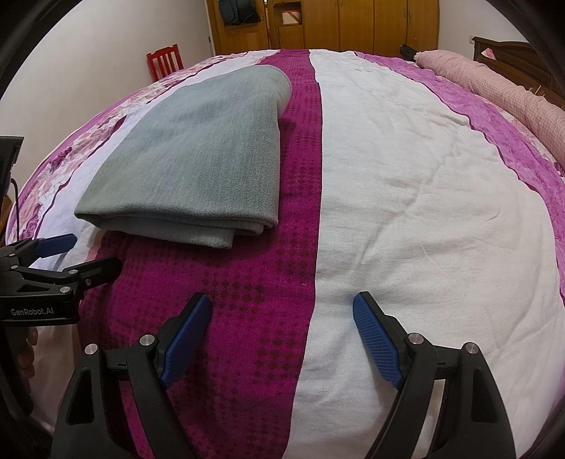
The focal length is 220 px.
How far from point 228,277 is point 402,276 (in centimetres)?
8.9

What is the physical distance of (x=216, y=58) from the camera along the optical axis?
905 millimetres

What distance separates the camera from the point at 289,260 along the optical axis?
0.108m

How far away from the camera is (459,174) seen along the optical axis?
0.146m

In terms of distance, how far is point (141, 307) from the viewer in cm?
9.9

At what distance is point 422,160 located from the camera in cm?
15.7

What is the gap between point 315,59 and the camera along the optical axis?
54.8cm

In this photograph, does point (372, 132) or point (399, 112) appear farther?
point (399, 112)

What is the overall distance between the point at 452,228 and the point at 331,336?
109 mm

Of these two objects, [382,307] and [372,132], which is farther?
[372,132]

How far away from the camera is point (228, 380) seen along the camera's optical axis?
7.8 cm

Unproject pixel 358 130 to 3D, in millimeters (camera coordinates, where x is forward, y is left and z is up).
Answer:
(188, -76, 105)

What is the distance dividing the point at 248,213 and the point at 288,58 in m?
0.809

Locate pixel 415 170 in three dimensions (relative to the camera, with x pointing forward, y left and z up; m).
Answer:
(0.149, -0.110, 0.055)

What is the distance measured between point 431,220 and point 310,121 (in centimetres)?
15.6

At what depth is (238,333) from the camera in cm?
9.0

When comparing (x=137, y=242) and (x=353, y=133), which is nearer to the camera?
(x=137, y=242)

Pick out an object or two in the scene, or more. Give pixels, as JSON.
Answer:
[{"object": "brown wooden wardrobe", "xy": [353, 25]}, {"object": "long pink checked bolster", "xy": [501, 88]}, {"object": "red chair", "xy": [164, 63]}, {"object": "dark wooden headboard", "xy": [511, 53]}]
